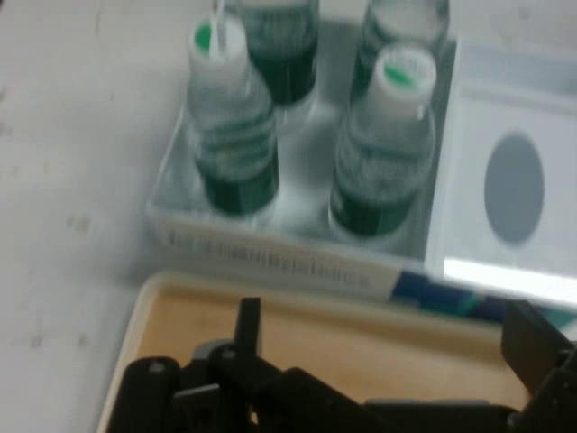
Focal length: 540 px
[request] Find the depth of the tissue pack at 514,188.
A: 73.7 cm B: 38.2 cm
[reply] B
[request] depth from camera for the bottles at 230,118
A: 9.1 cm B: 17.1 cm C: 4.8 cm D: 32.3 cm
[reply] D
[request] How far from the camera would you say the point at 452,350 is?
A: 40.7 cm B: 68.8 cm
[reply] A
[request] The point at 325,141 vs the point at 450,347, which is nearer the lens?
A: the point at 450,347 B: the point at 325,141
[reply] A
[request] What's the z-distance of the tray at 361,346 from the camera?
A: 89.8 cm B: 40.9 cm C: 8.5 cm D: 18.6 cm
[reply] B
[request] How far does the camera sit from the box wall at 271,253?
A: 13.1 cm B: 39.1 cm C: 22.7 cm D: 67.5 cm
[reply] B
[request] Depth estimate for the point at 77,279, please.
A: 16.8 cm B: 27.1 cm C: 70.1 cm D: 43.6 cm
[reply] D
